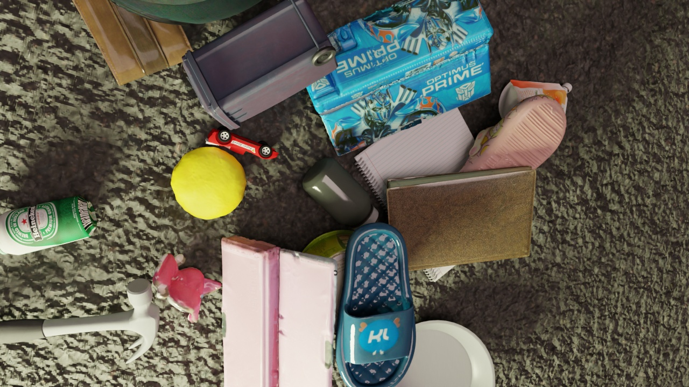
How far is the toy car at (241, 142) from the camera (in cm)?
63.7
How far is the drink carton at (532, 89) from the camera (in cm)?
76.5
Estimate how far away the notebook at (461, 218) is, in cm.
72.2
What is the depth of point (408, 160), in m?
0.75
